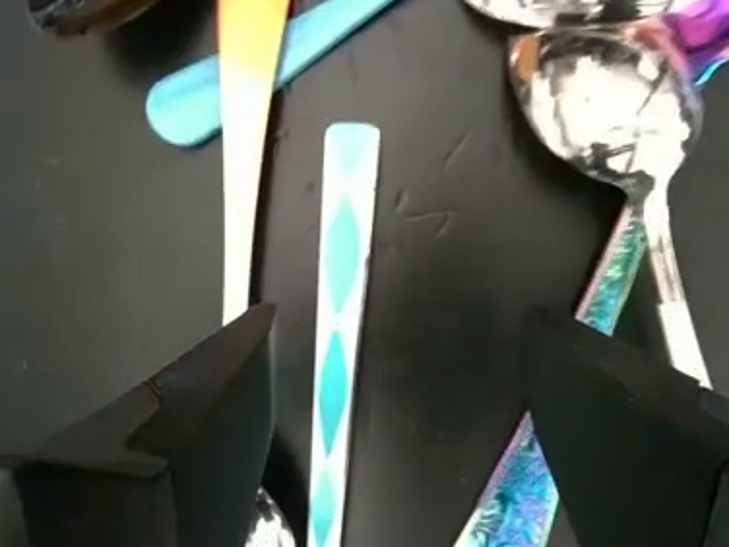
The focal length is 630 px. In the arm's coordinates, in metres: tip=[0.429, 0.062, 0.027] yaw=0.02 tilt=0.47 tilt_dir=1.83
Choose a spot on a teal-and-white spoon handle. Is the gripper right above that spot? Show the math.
Teal-and-white spoon handle: at (344, 291)
Where the gripper would land: (402, 320)
Error right in the picture ≈ -0.013 m
Error up in the picture ≈ 0.006 m
Picture right, in the arm's axes = (cos(yaw), sin(yaw)) = (cos(0.02), sin(0.02)) = (1.000, 0.020)
Picture up, in the arm's axes = (-sin(yaw), cos(yaw)) = (-0.020, 1.000)
Move = error right × picture right + error up × picture up = -0.013 × (1.000, 0.020) + 0.006 × (-0.020, 1.000) = (-0.013, 0.006) m
Target = tip + move = (0.429, 0.062) + (-0.013, 0.006) = (0.416, 0.068) m
Length of the move = √((-0.013)² + 0.006²) = 0.014 m
Lined up (within 0.02 m)? 0.014 < 0.02, so yes
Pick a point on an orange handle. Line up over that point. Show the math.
Orange handle: at (253, 39)
Where the gripper would land: (402, 320)
Error right in the picture ≈ -0.034 m
Error up in the picture ≈ 0.065 m
Picture right, in the arm's axes = (cos(yaw), sin(yaw)) = (cos(0.02), sin(0.02)) = (1.000, 0.020)
Picture up, in the arm's axes = (-sin(yaw), cos(yaw)) = (-0.020, 1.000)
Move = error right × picture right + error up × picture up = -0.034 × (1.000, 0.020) + 0.065 × (-0.020, 1.000) = (-0.035, 0.064) m
Target = tip + move = (0.429, 0.062) + (-0.035, 0.064) = (0.394, 0.126) m
Length of the move = √((-0.035)² + 0.064²) = 0.073 m
Lined up to begin with (within 0.02 m)? 0.073 ≥ 0.02, so no
